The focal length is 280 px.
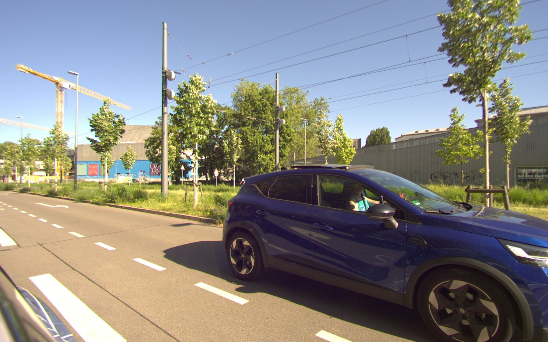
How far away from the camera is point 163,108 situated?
15877mm

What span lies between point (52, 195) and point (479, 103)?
27087mm

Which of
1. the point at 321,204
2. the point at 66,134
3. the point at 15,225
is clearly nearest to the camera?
the point at 321,204

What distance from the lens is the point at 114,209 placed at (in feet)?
42.8

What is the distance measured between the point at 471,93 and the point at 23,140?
40.6m

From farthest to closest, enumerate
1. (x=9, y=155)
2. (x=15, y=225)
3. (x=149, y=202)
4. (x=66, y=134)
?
(x=9, y=155), (x=66, y=134), (x=149, y=202), (x=15, y=225)

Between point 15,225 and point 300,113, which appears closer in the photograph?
point 15,225

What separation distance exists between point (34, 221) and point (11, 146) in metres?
36.4

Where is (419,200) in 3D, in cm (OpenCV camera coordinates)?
(198, 39, 377)

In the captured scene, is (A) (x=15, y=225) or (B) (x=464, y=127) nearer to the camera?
(A) (x=15, y=225)

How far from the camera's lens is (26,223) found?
9457 millimetres

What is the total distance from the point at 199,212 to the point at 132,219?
233cm

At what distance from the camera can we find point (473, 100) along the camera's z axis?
6318mm

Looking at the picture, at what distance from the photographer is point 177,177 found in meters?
53.9

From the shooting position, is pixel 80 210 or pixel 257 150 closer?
pixel 80 210

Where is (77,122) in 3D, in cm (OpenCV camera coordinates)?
(-1397, -334, 2065)

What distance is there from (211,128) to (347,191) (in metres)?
9.87

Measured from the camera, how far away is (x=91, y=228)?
8393 millimetres

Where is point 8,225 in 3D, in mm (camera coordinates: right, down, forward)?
(-8463, 1754, 9232)

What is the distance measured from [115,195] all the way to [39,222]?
5.59 meters

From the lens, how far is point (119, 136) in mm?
18593

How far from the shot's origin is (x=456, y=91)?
20.4 ft

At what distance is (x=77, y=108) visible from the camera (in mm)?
20626
